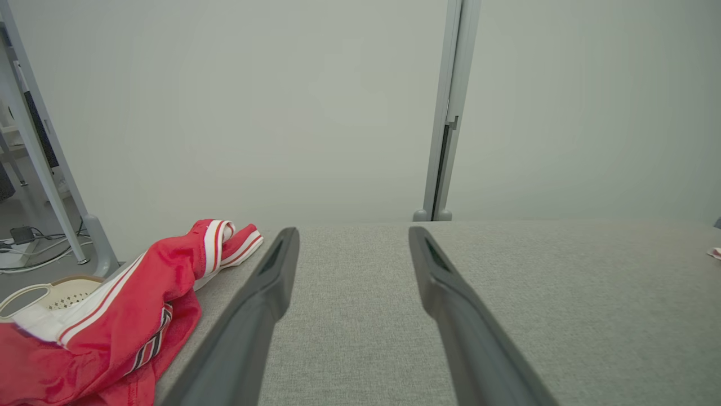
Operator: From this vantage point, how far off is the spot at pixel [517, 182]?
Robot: Its depth is about 0.793 m.
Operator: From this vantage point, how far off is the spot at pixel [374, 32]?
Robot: Its depth is about 0.618 m.
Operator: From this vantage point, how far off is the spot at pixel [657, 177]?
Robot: Its depth is about 0.793 m.
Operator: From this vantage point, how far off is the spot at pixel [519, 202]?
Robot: Its depth is about 0.823 m.
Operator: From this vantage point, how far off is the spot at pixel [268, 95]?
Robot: Its depth is about 0.668 m.
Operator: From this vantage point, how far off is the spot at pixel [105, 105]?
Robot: Its depth is about 0.655 m.
